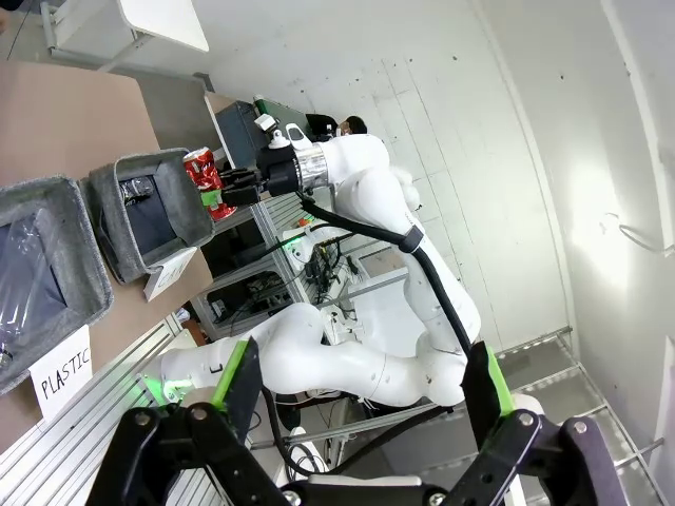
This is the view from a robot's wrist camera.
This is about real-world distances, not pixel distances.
Query: Say how far point [465, 236] is from point [535, 148].
Result: about 1.02 m
Query: Guess how far point [465, 236] is from the lens.
Result: about 3.32 m
Query: Which is more close to camera, point [501, 229] or point [558, 158]?
Result: point [558, 158]
Query: is point [535, 148] further away than 7 m from cam
Result: no
Query: Work out whether point [430, 137] or point [223, 446] is the more distant one.
Result: point [430, 137]
Query: Please report the distance between the lens and point [322, 94].
Result: about 3.14 m
